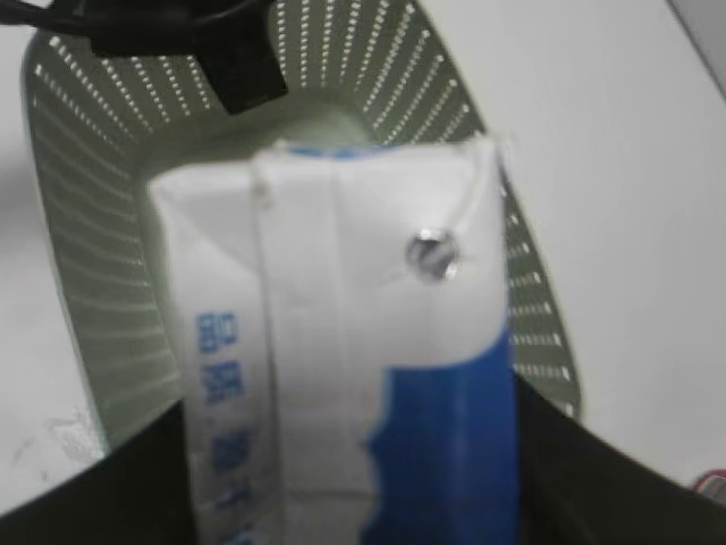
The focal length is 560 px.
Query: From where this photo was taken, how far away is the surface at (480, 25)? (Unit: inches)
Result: Approx. 15.3 in
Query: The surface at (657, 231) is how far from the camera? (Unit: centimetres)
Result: Approx. 37.1 cm
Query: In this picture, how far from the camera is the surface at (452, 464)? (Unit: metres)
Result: Approx. 0.070 m
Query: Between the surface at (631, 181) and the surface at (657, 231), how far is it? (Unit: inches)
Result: Approx. 1.5 in
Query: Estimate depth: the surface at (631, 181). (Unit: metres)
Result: Approx. 0.377 m
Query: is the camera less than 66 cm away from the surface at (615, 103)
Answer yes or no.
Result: Yes
